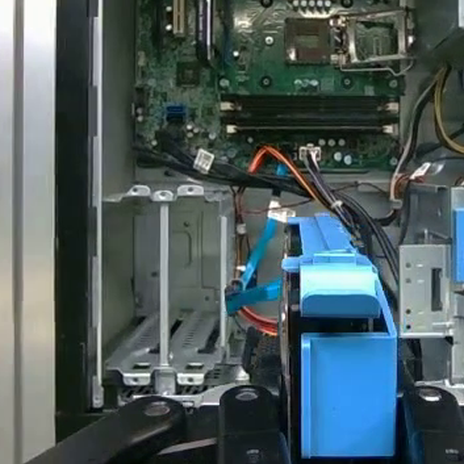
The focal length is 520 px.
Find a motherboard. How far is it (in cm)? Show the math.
Pixel: (276, 25)
Endpoints: (139, 24), (411, 31)
Span in pixels = √((411 − 139)² + (31 − 24)²) = 272 px
Real span ≈ 24.7 cm
Depth = focal length × real span / span in pixels = 520 × 24.7 / 272 = 47.2 cm
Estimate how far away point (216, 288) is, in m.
0.491
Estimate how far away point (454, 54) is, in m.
0.420
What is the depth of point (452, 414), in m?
0.105
